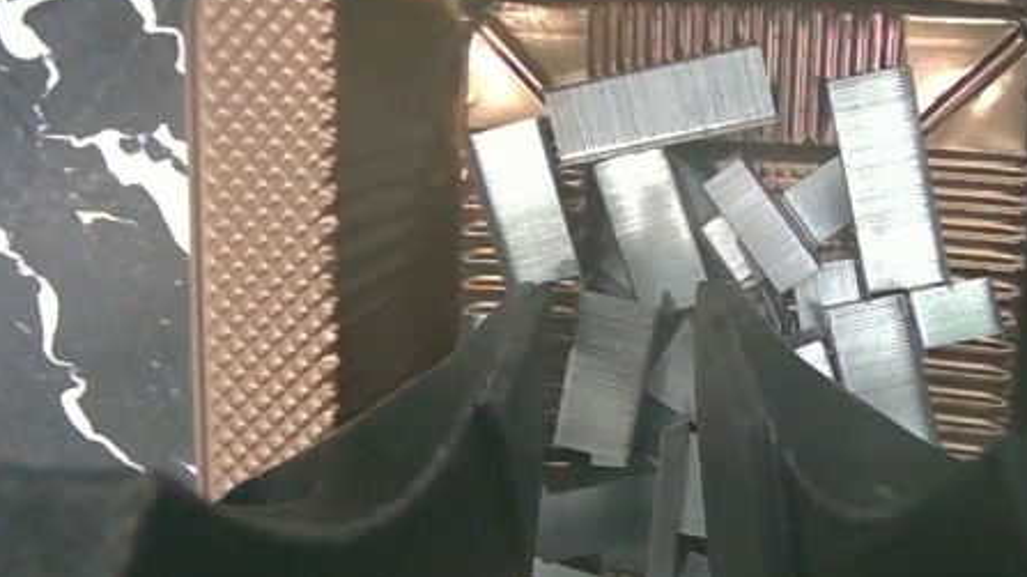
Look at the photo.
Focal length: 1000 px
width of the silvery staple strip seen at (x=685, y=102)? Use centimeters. 1.2
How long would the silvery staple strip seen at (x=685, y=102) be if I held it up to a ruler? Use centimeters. 3.4
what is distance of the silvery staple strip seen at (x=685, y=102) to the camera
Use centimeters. 15.4
